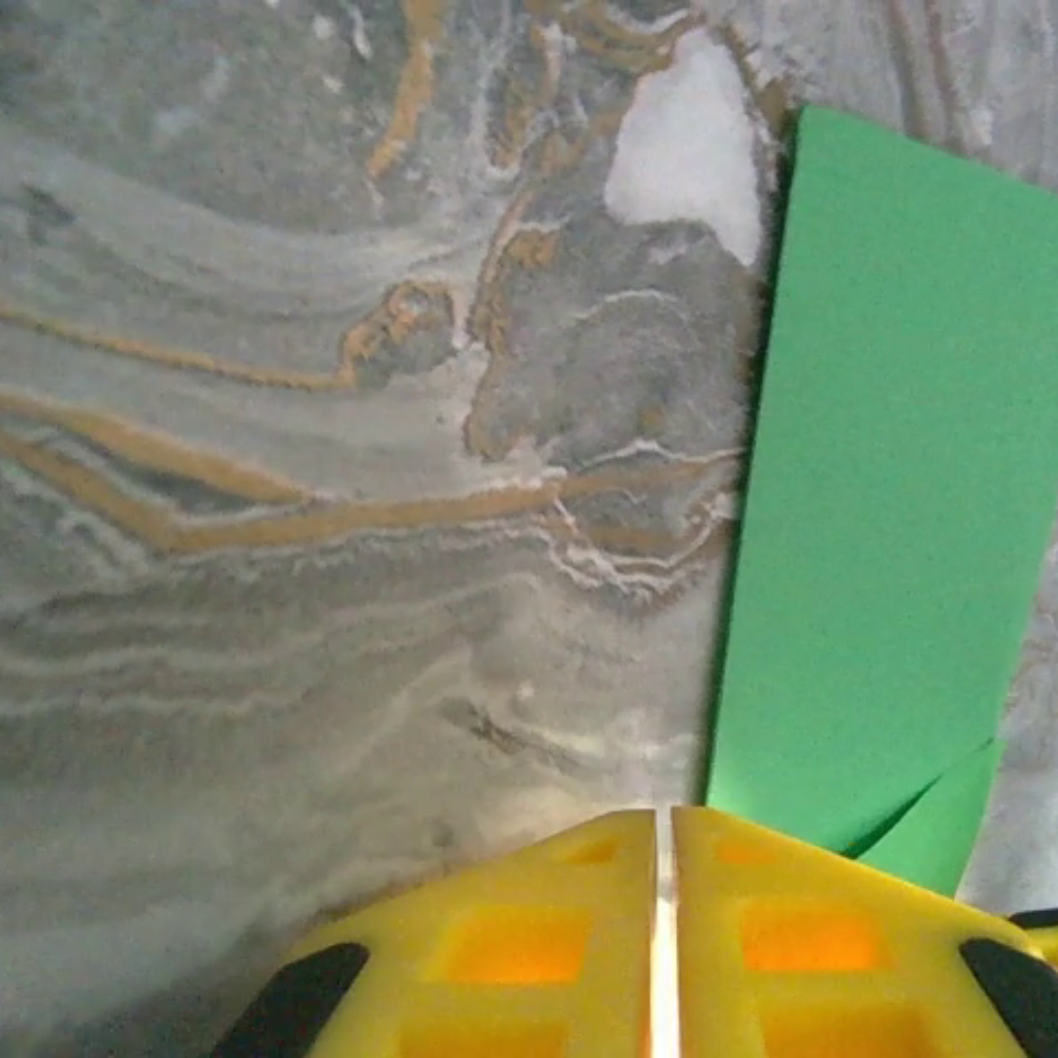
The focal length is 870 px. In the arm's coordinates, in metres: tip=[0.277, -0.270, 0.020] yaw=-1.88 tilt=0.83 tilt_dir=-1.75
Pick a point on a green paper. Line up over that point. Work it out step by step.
Green paper: pixel (942, 292)
Spot straight below the gripper: (617, 828)
Error right in the image ≈ 0.060 m
Error up in the image ≈ 0.055 m
Image right, in the arm's axes = (cos(yaw), sin(yaw)) = (cos(-1.88), sin(-1.88)) = (-0.304, -0.953)
Image up, in the arm's axes = (-sin(yaw), cos(yaw)) = (0.953, -0.304)
Move = error right * image right + error up * image up = 0.060 * (-0.304, -0.953) + 0.055 * (0.953, -0.304) = (0.034, -0.074) m
Target = tip + move = (0.277, -0.270) + (0.034, -0.074) = (0.311, -0.344) m
Distance to move = sqrt(0.034^2 + (-0.074)^2) = 0.081 m
Lined up before the move (within 0.02 m)? 0.081 >= 0.02, so no
